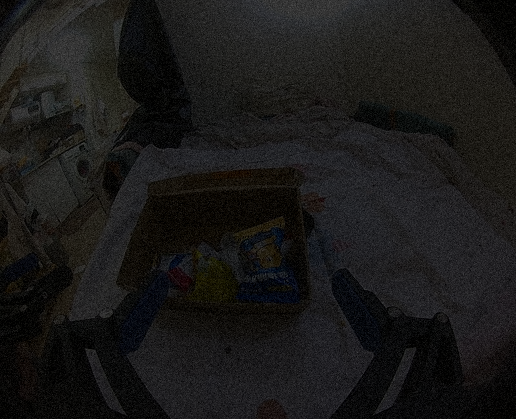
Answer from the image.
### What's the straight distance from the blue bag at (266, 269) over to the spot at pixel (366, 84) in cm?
167.8 cm

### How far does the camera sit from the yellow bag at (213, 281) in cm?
26.0 cm

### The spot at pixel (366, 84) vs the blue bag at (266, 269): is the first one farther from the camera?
yes

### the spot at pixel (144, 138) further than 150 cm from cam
no

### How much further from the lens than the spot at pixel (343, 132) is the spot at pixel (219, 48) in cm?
30.4 cm

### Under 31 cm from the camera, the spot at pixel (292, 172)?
no

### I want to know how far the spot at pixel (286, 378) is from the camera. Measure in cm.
18.9 cm

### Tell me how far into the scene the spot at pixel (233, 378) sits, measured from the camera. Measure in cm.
19.5 cm

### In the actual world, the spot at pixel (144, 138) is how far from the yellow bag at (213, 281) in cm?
70.5 cm

